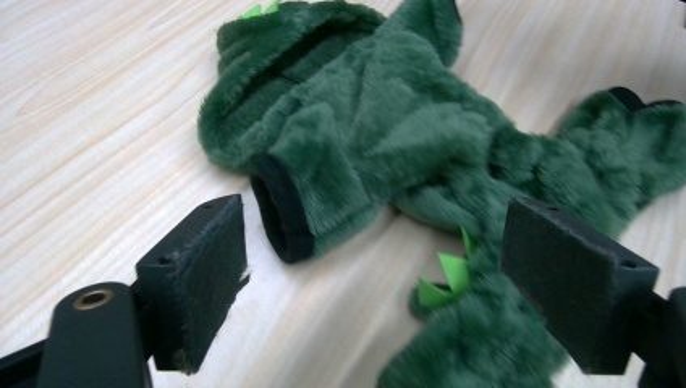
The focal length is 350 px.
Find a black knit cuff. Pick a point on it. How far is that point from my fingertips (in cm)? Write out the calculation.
Where the fingertips would meet: pixel (373, 217), depth ≈ 11.4 cm
Black knit cuff: pixel (282, 210), depth ≈ 14.9 cm
Forward = object depth - fingertip depth = 14.9 - 11.4 = 3.5 cm
Right of the fingertips ≈ -3.5 cm
Down from the fingertips ≈ 0.0 cm
Straight-line distance = √(forward² + right² + down²) = √(3.5² + (-3.5)² + 0.0²) = 4.9 cm
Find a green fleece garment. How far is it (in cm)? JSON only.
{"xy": [342, 117], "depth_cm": 17.0}
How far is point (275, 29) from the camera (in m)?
0.188
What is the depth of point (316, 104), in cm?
17.5
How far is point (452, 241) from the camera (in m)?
0.185
